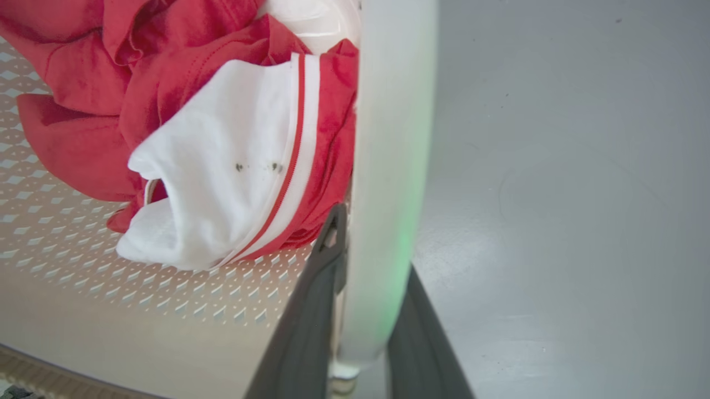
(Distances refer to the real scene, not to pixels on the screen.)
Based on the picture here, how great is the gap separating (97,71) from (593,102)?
34.8 centimetres

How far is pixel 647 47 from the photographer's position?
6.77 inches

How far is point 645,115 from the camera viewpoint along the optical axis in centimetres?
18.7

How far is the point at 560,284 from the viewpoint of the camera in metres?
0.23

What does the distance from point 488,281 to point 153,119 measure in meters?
0.28

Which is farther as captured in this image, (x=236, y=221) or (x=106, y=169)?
(x=106, y=169)

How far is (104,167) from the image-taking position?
0.20 meters

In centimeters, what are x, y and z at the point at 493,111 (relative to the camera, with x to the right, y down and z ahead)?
(10.5, -6.3, 20.3)

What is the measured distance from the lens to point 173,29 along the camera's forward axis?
169 millimetres

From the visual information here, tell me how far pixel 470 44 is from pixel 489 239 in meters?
0.15

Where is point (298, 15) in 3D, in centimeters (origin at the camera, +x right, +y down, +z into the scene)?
(-3.9, -12.9, 19.4)

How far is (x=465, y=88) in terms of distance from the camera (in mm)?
201

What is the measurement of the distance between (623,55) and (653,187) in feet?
0.34

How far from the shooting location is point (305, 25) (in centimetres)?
19.6

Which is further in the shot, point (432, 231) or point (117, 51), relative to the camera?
point (432, 231)

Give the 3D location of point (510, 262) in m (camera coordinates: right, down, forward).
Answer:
(0.136, 0.058, 0.235)

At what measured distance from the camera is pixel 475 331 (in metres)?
0.24

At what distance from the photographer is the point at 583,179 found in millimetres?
207

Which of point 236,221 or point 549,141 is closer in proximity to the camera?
point 236,221

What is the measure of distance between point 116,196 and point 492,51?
0.972 feet

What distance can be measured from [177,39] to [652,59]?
0.31m
